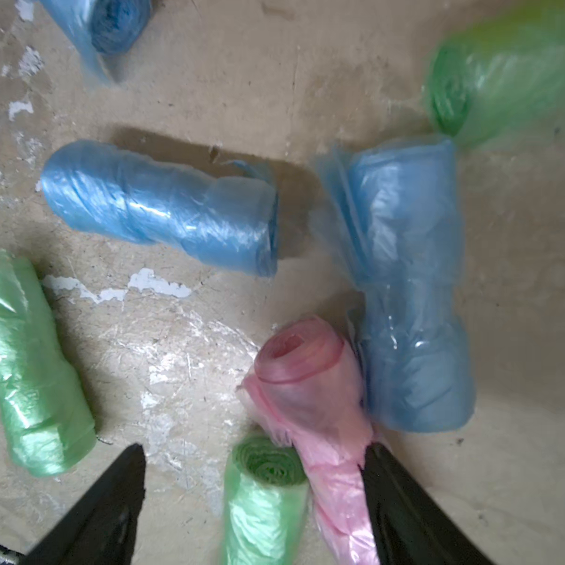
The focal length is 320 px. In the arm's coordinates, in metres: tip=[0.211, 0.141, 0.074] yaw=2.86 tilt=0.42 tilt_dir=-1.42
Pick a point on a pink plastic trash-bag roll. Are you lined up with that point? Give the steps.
Pink plastic trash-bag roll: at (303, 387)
Going straight down, the gripper lands at: (269, 409)
Error right in the picture ≈ 0.013 m
Error up in the picture ≈ 0.012 m
Picture right, in the arm's axes = (cos(yaw), sin(yaw)) = (cos(2.86), sin(2.86)) = (-0.961, 0.278)
Picture up, in the arm's axes = (-sin(yaw), cos(yaw)) = (-0.278, -0.961)
Move = error right · picture right + error up · picture up = 0.013 · (-0.961, 0.278) + 0.012 · (-0.278, -0.961) = (-0.016, -0.008) m
New position = tip + move = (0.211, 0.141) + (-0.016, -0.008) = (0.195, 0.133) m
Length of the move = √((-0.016)² + (-0.008)²) = 0.018 m
Lined up (within 0.02 m)? 0.018 < 0.02, so yes
